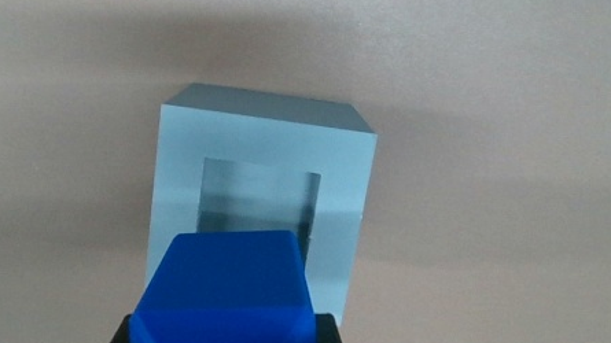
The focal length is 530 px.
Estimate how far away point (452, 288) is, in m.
0.323
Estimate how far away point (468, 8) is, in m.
0.286
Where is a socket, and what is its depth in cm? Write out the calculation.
Position in the image: (258, 194)
Edge pixels: (154, 178), (362, 216)
Size in pixels = sqrt((362 - 154)^2 + (216 - 178)^2) = 211 px
Real size: about 9.3 cm
Distance = focal length * real size / size in pixels = 530 * 9.3 / 211 = 23.4 cm
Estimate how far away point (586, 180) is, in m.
0.307
